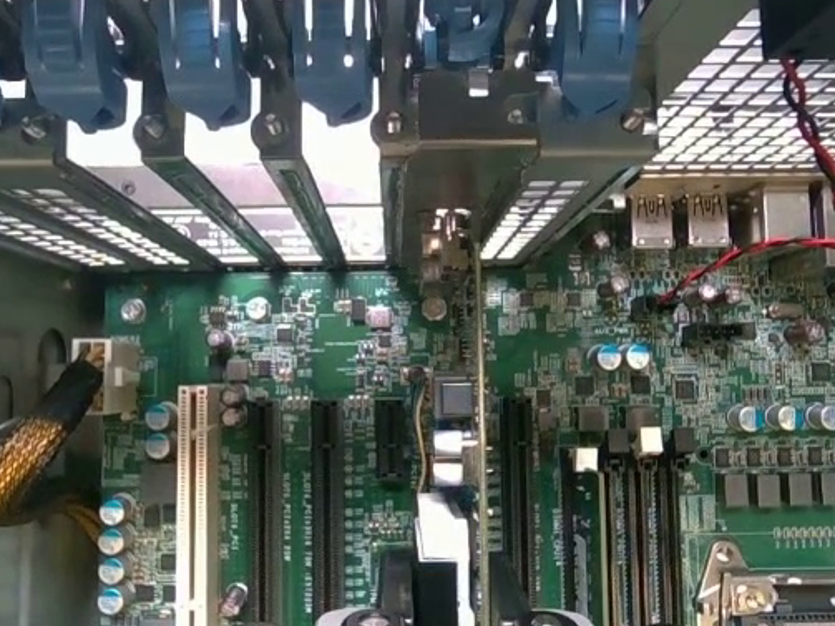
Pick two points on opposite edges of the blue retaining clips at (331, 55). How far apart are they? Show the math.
True size ≈ 1.1 cm
Opposite edges: (294, 58), (369, 53)
Size in the image = √((369 - 294)² + (58 - 53)²) = 75 px
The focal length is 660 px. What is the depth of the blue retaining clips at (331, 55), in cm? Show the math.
Depth = focal length · true size / size in the image = 660 · 1.1 / 75 = 9.7 cm
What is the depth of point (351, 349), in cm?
21.7
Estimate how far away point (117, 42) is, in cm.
10.4
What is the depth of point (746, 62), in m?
0.121
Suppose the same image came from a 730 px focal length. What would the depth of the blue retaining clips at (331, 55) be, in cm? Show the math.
Depth = focal length · true size / size in the image = 730 · 1.1 / 75 = 10.7 cm
